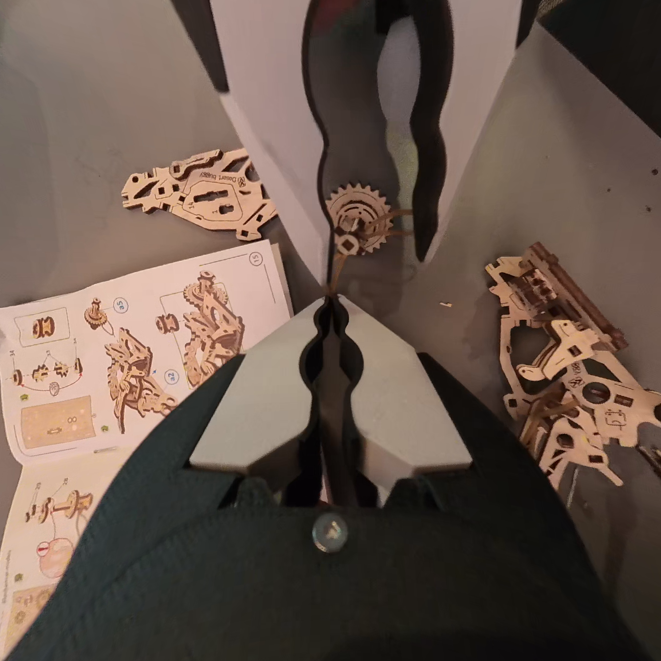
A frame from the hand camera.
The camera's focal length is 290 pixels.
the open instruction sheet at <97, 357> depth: 6.0 in
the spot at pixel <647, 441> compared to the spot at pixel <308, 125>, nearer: The spot at pixel <308, 125>
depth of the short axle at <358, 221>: 5.5 in
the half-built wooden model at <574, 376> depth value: 5.1 in
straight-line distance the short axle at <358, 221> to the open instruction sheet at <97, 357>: 5.9 in
